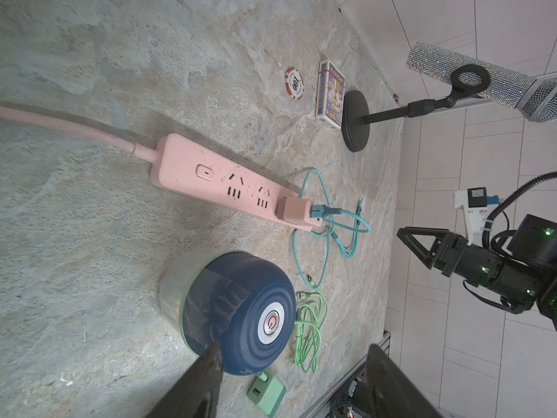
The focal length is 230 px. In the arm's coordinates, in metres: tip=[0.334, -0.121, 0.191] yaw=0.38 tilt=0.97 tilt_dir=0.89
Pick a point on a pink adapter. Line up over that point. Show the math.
Pink adapter: at (296, 214)
Where the gripper would land: (137, 274)
Gap right in the picture ≈ 0.139 m
Gap up in the picture ≈ 0.046 m
Picture right, in the arm's axes = (cos(yaw), sin(yaw)) = (cos(0.38), sin(0.38)) = (0.929, 0.371)
Picture up, in the arm's axes = (-sin(yaw), cos(yaw)) = (-0.371, 0.929)
Move = gap right × picture right + gap up × picture up = 0.139 × (0.929, 0.371) + 0.046 × (-0.371, 0.929) = (0.112, 0.094) m
Target = tip + move = (0.334, -0.121) + (0.112, 0.094) = (0.446, -0.027) m
Distance to move = √(0.112² + 0.094²) = 0.146 m
Lined up already (within 0.02 m)? 0.146 ≥ 0.02, so no
